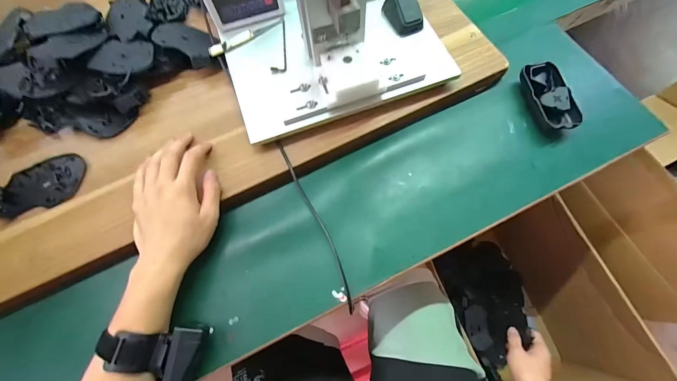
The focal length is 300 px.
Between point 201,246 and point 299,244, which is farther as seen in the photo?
point 299,244

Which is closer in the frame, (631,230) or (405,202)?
(405,202)

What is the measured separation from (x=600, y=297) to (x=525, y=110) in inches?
24.59

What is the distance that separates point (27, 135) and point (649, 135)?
88.6 cm

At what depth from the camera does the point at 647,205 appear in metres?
0.638

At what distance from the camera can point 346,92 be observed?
1.206 ft

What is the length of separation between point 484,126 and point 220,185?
1.243 feet

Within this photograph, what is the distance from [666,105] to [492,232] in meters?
0.575

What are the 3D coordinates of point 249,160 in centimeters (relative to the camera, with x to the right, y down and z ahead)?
(-12.0, -4.0, 40.3)

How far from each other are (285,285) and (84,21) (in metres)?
0.543

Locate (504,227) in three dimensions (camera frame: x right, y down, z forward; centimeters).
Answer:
(59.8, 13.2, 106.9)

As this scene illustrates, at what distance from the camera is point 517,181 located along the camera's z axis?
404 millimetres

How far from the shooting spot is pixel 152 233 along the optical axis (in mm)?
339

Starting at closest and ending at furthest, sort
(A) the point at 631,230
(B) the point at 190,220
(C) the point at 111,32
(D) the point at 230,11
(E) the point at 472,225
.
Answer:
(B) the point at 190,220, (E) the point at 472,225, (D) the point at 230,11, (C) the point at 111,32, (A) the point at 631,230

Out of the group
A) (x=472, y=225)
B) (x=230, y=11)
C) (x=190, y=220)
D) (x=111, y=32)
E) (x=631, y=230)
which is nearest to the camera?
(x=190, y=220)

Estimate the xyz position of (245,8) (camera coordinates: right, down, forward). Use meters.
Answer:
(-0.137, -0.267, 0.435)

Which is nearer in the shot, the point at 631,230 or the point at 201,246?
the point at 201,246

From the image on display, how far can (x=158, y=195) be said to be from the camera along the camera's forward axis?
351 mm

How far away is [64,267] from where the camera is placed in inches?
14.37

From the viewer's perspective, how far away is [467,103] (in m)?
0.445

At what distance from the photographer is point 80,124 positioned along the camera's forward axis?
42.7 centimetres

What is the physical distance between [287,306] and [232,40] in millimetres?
388

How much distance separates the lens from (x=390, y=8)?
43.7 cm
